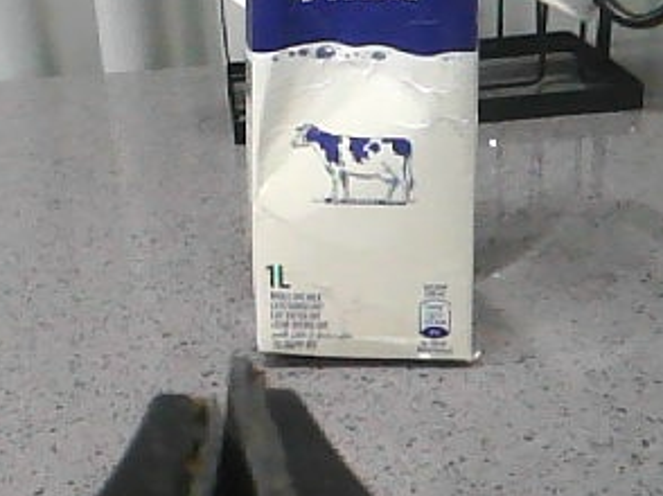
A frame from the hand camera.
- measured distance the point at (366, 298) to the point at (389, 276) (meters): 0.011
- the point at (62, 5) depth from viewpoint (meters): 0.769
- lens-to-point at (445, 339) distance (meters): 0.380
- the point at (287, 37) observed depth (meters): 0.340
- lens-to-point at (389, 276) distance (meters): 0.370
